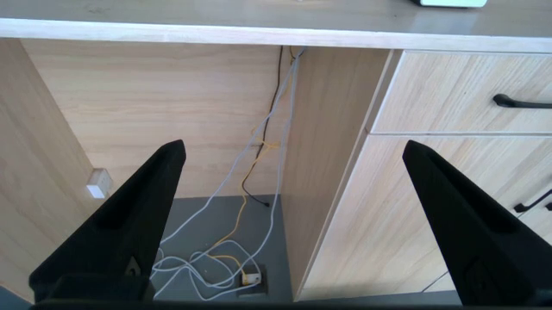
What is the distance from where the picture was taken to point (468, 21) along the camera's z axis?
1.212 feet

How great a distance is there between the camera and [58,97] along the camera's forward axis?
0.87 metres

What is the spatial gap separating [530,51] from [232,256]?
3.381 ft

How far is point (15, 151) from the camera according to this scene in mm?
740

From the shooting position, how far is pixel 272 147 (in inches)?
42.99

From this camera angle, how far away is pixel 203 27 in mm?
300

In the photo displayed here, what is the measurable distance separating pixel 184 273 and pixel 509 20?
1.13m

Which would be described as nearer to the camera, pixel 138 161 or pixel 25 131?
pixel 25 131

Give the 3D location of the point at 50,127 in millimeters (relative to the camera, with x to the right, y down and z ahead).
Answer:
(-682, -113, 853)

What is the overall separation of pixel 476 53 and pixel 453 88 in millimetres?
48

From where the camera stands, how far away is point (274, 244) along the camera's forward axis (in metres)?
1.16

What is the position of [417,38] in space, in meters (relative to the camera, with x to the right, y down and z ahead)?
(0.159, -0.147, 0.332)

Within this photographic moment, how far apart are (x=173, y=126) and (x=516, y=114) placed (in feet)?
2.96

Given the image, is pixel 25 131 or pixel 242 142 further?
pixel 242 142

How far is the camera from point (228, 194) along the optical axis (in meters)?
1.27

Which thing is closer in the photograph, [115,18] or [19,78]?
[115,18]

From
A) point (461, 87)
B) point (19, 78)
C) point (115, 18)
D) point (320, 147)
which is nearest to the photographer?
point (115, 18)

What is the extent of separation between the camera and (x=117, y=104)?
2.973 feet

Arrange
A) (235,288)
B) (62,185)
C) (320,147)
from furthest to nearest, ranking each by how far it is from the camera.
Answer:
(235,288), (62,185), (320,147)

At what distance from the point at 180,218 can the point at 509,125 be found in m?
1.11

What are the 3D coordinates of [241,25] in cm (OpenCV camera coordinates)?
(-4.0, -15.0, 30.7)

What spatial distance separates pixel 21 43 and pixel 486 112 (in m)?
1.06

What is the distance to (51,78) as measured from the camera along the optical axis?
82.4cm
